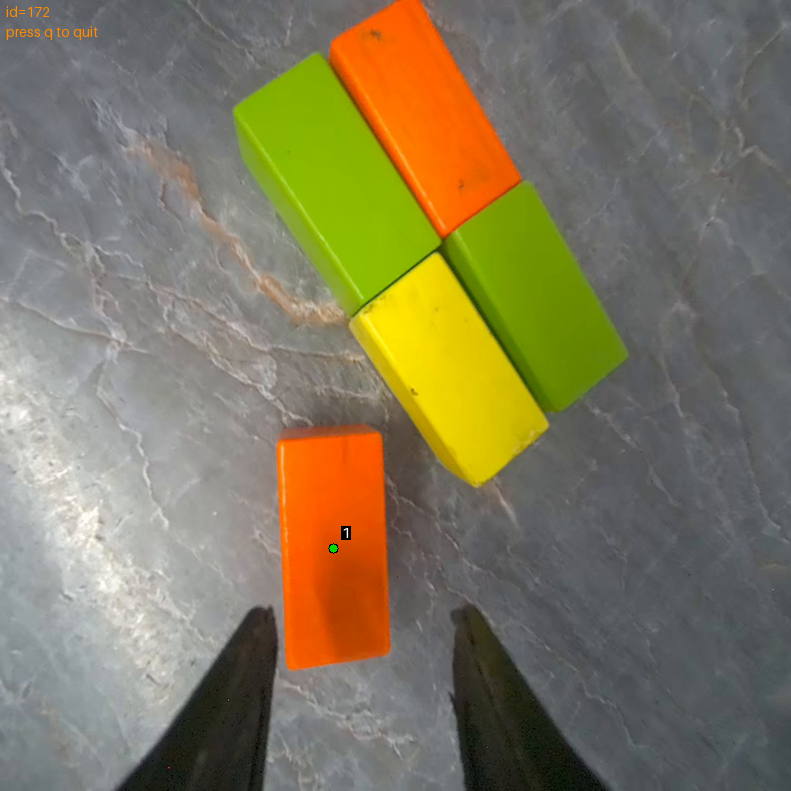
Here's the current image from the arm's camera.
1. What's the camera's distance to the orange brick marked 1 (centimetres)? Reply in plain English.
Depth: 12 cm.
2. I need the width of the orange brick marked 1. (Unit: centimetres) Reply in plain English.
It measures about 3 cm.
